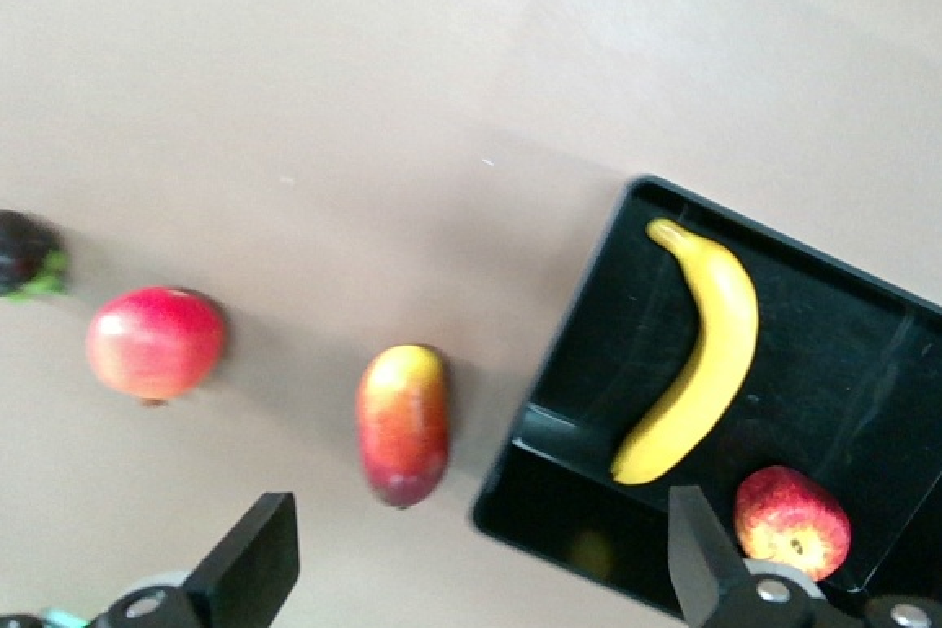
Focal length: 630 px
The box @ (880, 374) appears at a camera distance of 44.0 centimeters.
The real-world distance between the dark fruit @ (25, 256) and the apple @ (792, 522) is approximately 57.4 centimeters.
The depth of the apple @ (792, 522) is 43.0 centimeters.
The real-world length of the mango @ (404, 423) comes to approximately 11.2 centimeters.
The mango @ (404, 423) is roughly 6.7 centimeters across.
